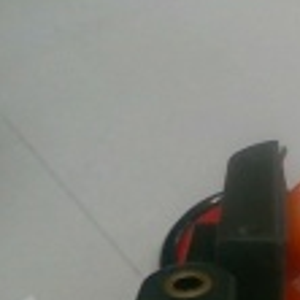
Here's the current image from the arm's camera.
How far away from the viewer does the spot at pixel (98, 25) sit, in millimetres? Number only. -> 417
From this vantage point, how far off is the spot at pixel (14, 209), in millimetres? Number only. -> 284
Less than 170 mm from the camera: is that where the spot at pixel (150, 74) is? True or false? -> False.
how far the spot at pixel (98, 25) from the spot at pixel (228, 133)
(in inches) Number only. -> 6.2
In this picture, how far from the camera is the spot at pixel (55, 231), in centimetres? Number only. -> 26.7
